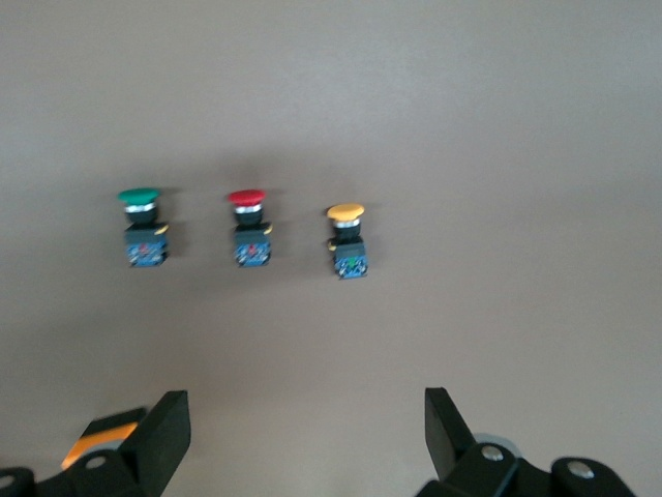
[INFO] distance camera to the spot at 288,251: 45.6 cm
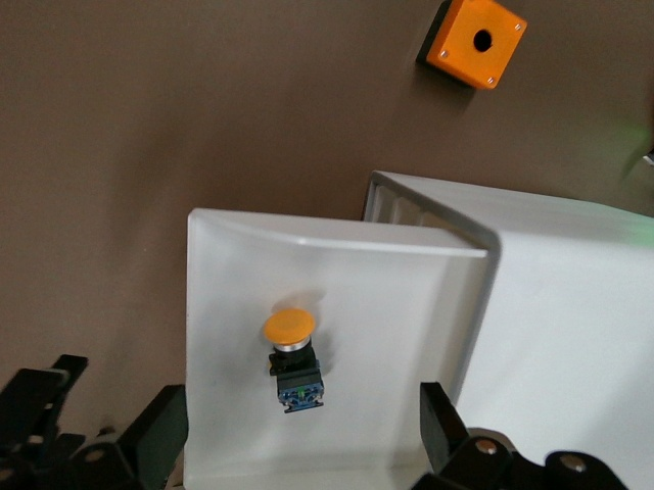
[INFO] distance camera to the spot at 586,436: 32.9 cm
